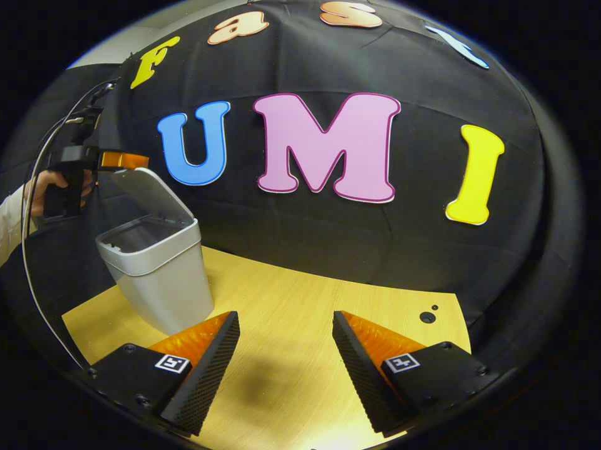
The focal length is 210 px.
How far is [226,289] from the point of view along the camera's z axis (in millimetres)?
616

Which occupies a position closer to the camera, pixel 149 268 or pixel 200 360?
pixel 200 360

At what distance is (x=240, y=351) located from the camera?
15.20 inches

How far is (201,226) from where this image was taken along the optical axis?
749mm

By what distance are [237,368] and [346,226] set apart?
522 mm

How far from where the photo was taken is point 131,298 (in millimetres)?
326

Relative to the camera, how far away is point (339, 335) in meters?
0.12

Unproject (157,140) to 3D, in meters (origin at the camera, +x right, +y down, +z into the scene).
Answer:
(-0.548, -0.389, 0.566)

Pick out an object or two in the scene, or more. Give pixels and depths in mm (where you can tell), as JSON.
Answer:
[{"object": "tabletop", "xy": [303, 312], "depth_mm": 538}, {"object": "light sleeve", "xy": [5, 222]}]

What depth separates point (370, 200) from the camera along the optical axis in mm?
509

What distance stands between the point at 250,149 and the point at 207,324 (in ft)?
1.76

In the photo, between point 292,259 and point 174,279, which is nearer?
point 174,279

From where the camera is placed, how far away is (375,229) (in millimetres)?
549

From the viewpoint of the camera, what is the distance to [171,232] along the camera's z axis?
446 mm

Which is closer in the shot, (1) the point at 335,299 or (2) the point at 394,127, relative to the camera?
(2) the point at 394,127

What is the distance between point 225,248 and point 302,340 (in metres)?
0.52

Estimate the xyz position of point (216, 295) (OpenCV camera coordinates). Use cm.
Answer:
(-27.6, 26.6, 58.1)

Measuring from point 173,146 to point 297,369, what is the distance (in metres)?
0.87
